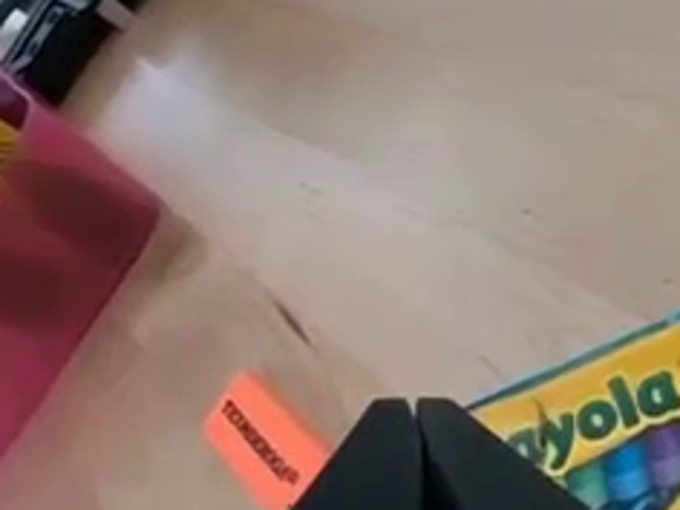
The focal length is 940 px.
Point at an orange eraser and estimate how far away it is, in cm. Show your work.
Location: (263, 442)
Endpoints: (235, 470), (292, 413)
Size in pixels = √((292 − 235)² + (470 − 413)²) = 81 px
Physical size ≈ 2.3 cm
Distance = focal length × physical size ÷ size in pixels = 940 × 2.3 ÷ 81 = 26.7 cm
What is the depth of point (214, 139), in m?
0.375
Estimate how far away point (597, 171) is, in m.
0.231
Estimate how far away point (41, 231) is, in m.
0.349
